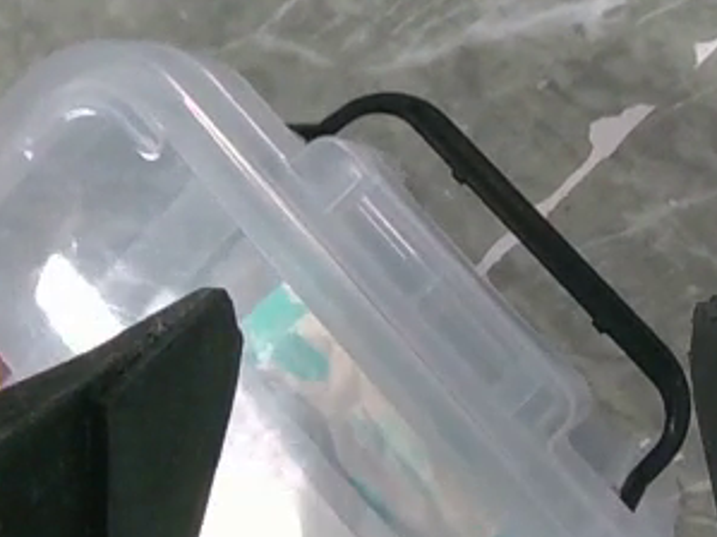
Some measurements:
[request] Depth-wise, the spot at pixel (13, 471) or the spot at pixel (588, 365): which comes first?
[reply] the spot at pixel (13, 471)
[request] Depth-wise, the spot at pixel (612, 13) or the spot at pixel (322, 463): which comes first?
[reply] the spot at pixel (322, 463)
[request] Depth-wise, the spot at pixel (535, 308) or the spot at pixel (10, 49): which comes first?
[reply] the spot at pixel (535, 308)
